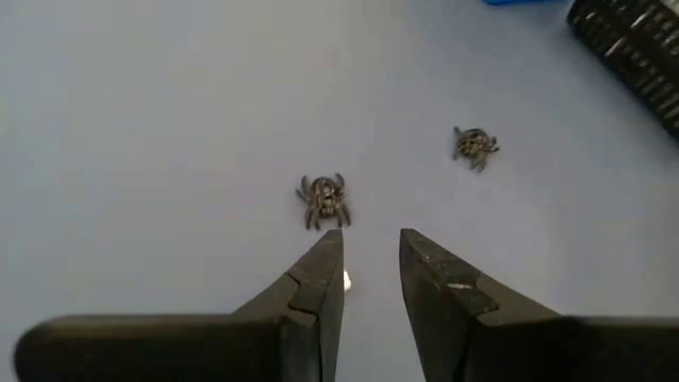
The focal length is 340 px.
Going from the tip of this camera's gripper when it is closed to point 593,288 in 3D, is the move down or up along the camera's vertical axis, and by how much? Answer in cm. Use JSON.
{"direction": "down", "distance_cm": 3.1}

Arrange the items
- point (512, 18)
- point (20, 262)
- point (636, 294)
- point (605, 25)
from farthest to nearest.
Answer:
point (512, 18), point (605, 25), point (636, 294), point (20, 262)

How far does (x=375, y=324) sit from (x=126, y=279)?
0.111 meters

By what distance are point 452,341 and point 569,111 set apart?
0.706 ft

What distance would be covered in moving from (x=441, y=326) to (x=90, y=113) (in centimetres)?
20.6

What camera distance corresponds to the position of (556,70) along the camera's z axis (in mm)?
239

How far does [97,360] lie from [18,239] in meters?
0.168

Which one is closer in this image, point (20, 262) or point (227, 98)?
point (20, 262)

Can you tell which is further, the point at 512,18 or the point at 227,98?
the point at 512,18

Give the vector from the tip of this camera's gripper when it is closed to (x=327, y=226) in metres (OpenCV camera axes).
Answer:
(-0.016, 0.000, 0.062)

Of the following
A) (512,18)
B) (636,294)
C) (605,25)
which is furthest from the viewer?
(512,18)

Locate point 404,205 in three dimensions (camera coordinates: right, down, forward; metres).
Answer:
(0.035, 0.008, 0.181)

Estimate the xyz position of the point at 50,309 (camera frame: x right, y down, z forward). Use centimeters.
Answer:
(-12.0, 5.0, 14.2)

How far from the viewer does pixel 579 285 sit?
17.0 centimetres

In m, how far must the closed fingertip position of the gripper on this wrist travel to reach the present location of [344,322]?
0.059

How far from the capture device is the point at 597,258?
17.8 centimetres

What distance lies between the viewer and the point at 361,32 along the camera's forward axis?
0.236 meters

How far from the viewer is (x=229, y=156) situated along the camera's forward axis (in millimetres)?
183

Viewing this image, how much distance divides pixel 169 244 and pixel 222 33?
0.465ft

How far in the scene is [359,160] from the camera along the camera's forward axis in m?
0.190

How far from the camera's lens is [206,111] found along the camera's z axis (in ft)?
0.637

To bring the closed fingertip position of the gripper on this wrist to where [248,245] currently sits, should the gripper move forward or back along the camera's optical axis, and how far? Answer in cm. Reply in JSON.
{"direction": "forward", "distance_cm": 5.4}

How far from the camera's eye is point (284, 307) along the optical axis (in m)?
0.060

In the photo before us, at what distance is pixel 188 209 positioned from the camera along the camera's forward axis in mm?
168

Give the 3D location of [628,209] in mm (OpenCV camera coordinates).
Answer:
(164, 11, 194)

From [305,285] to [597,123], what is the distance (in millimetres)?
240

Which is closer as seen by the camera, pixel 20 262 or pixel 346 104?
pixel 20 262
